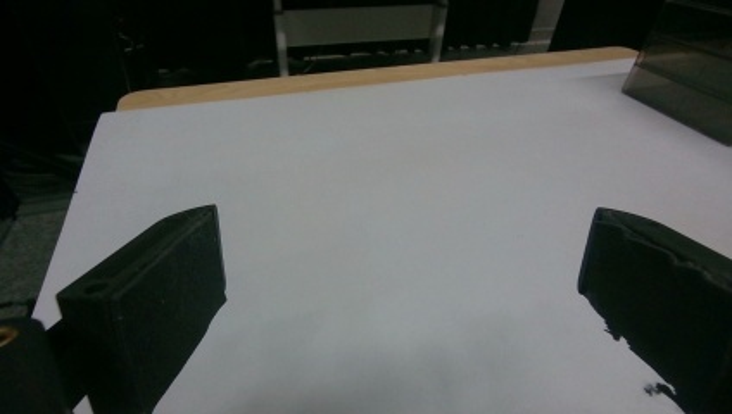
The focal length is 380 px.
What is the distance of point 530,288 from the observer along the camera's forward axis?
0.22 metres

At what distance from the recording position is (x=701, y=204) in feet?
0.95

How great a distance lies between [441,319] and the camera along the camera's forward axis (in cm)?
20.2

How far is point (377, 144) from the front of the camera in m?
0.34

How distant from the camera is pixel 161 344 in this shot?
0.223 ft

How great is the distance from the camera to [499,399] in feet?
0.56

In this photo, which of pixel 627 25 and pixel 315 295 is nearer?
pixel 315 295

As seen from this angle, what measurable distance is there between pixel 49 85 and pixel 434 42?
1520 mm

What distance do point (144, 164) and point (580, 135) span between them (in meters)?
0.40

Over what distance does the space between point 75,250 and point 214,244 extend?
0.20 m

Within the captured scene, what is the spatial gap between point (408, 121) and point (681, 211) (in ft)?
0.77

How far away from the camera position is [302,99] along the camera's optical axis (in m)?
0.40

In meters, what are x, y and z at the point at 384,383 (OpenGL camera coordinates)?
(0.008, -0.082, -0.175)

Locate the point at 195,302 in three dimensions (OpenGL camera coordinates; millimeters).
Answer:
(-36, -20, -78)

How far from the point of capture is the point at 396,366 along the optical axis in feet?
0.59

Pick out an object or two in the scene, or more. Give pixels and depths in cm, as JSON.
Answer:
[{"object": "box", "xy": [687, 81], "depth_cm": 38.3}]

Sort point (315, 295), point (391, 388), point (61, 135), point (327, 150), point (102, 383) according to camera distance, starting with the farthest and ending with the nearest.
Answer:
point (61, 135) > point (327, 150) > point (315, 295) > point (391, 388) > point (102, 383)

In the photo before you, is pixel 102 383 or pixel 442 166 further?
pixel 442 166
